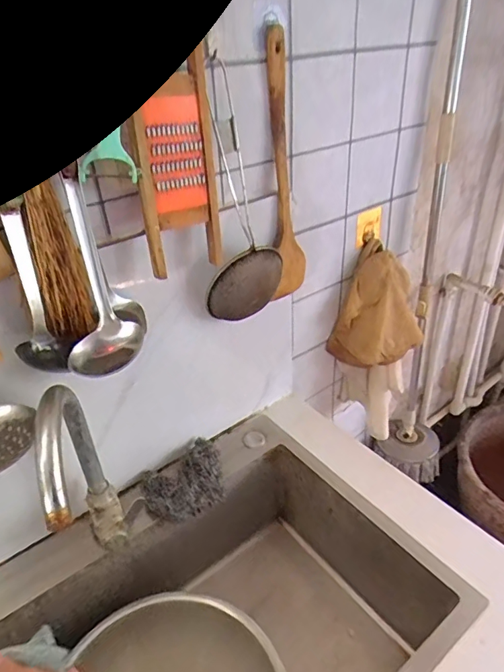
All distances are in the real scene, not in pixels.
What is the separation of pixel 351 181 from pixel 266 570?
0.678 metres

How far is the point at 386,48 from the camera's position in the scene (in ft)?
2.266

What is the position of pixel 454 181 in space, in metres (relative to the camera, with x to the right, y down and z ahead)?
(0.390, -0.297, 0.935)

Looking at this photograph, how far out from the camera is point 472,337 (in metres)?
1.282

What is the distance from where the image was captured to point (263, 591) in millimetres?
825

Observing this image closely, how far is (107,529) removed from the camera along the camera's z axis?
63.3 centimetres

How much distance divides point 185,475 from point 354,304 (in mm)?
425

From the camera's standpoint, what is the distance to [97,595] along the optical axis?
700mm

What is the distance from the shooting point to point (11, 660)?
15.56 inches

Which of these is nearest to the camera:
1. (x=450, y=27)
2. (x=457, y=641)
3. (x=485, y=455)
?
(x=457, y=641)

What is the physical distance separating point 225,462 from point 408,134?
2.036ft

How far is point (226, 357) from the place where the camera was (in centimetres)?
85.3

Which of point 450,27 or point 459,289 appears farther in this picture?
point 459,289

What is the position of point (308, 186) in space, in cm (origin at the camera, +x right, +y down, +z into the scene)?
(8.4, -22.5, 73.1)

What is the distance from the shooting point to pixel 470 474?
125.0 cm

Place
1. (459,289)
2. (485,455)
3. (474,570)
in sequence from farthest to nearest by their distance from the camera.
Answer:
1. (485,455)
2. (459,289)
3. (474,570)

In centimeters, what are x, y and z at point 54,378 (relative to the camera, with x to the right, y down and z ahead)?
(-24.1, 5.2, 59.1)

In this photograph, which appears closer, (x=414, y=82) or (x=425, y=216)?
(x=414, y=82)

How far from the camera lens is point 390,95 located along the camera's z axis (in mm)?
743

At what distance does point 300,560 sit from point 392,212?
0.645 m

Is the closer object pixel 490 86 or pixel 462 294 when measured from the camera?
pixel 490 86

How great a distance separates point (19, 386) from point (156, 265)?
21.4cm

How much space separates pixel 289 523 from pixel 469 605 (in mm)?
353
